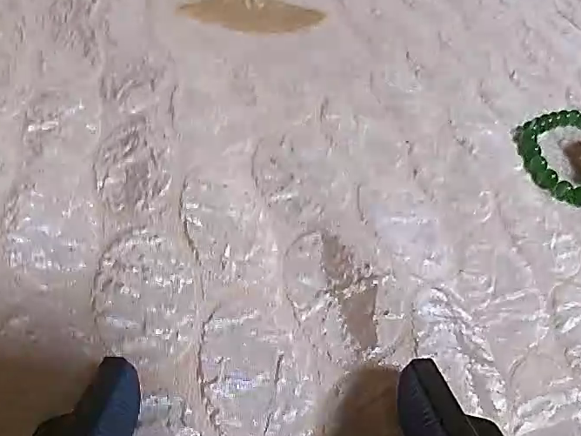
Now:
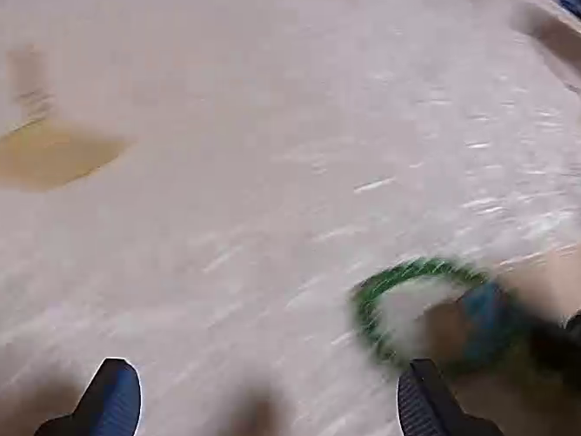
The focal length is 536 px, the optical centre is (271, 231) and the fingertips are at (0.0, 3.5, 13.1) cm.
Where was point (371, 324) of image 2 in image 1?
[533, 153]
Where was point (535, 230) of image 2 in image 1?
out of view
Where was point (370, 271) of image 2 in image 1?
[527, 119]
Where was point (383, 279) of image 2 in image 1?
[538, 124]
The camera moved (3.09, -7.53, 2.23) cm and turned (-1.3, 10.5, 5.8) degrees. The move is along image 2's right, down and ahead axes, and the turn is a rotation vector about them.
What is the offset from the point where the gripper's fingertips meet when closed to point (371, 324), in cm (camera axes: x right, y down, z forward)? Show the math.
In image 1: (533, 153)
Lens distortion: large, but it has little effect on this depth
Without the rotation = (533, 153) rotated by (1.3, -10.5, -5.8) degrees = (412, 126)
Disparity in y = 126 − 324 = -198 px
Pixels from centre = 126 − 231 = -105 px
Depth = (focal length × move down − pixels from centre × move ahead) / disparity = (536 × (-7.53) − (-105) × 2.23) / (-198) = (-4036.08 − (-234.15)) / (-198) = -3801.93 / (-198) = 19.2 cm
Right of the camera = (x − centre x) × depth / focal length = (371 − 271) × 19.2 / 536 = 3.6 cm
Down from the camera = (y − centre y) × depth / focal length = (324 − 231) × 19.2 / 536 = 3.3 cm
Offset = (right, down, depth) − fingertips = (3.6, 3.3, 19.2) − (0.0, 3.5, 13.1) = (3.6, -0.2, 6.1) cm
Is that point where the fingertips would close? no
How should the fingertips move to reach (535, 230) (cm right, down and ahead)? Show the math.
In image 1: out of view, so can't triangulate
Depth ≈ 24.3 cm
Right of the camera ≈ 13.1 cm
Down from the camera ≈ -0.1 cm
Offset = (right, down, depth) − fingertips = (13.1, -0.1, 24.3) − (0.0, 3.5, 13.1) = (13.1, -3.6, 11.2) cm
Is that point where the fingertips would close? no
